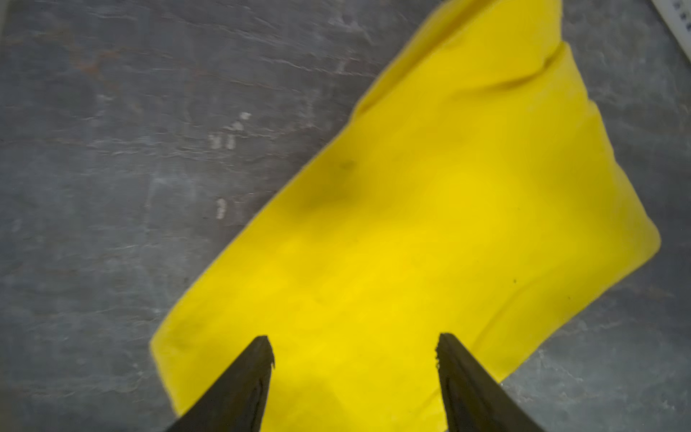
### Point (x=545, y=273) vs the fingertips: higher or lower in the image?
higher

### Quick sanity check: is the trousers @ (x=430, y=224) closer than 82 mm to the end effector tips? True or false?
false

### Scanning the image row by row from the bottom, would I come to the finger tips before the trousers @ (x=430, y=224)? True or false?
true

